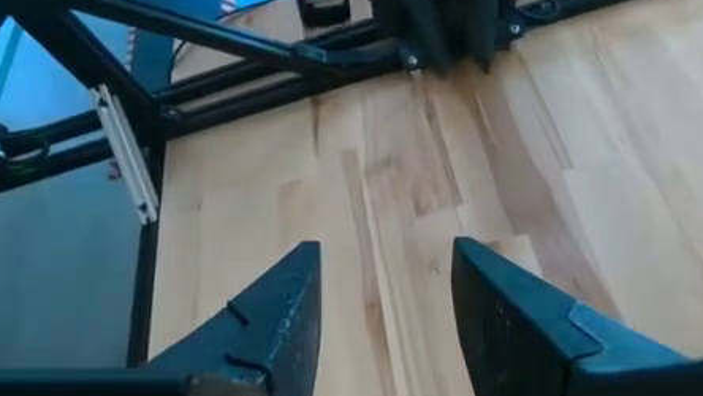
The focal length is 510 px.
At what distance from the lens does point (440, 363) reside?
0.406 m

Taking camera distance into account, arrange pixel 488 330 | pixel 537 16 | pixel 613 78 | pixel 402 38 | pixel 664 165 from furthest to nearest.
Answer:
pixel 537 16 → pixel 613 78 → pixel 664 165 → pixel 402 38 → pixel 488 330

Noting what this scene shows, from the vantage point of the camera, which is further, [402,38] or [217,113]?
[217,113]

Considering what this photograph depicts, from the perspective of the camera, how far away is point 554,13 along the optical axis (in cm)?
52.4

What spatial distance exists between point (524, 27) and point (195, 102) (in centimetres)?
38.7

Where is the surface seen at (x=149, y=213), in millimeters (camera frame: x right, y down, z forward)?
(-222, 16, 558)

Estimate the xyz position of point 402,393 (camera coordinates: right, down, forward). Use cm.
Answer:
(3.9, 15.0, 40.3)

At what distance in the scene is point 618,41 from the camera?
497mm

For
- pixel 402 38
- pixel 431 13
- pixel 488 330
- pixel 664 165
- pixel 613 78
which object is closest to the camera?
pixel 488 330

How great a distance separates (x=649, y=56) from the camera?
18.94 inches

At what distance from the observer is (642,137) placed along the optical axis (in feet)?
1.462

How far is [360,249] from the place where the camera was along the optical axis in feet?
1.543

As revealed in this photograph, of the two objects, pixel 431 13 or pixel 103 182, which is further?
pixel 103 182

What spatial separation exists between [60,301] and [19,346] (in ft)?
0.565

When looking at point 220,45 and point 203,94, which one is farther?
point 203,94

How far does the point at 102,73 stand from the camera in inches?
20.10

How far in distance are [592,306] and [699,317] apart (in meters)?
0.069

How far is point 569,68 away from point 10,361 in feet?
5.777

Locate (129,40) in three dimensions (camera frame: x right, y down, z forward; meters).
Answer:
(-0.248, -0.176, 0.557)

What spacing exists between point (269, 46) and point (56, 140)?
336 mm

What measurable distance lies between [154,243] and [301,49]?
257mm

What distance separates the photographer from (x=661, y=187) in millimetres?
421

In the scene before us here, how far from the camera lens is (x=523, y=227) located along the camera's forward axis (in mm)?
438
